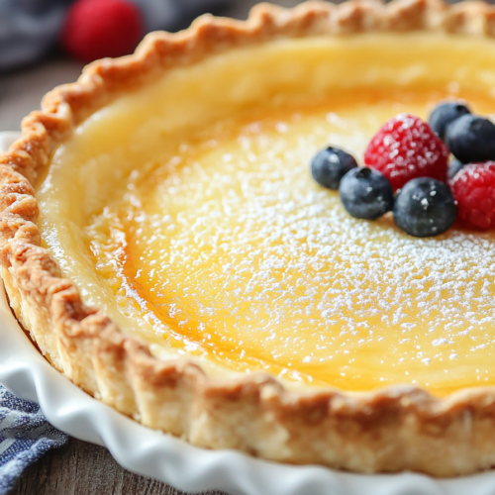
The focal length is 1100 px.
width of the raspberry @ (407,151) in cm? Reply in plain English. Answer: Just about 2.0 centimeters.
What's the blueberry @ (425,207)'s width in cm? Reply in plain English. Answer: Roughly 1.5 centimeters.
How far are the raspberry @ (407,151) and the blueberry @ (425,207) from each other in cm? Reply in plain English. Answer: Best guess: 2.0 centimeters.
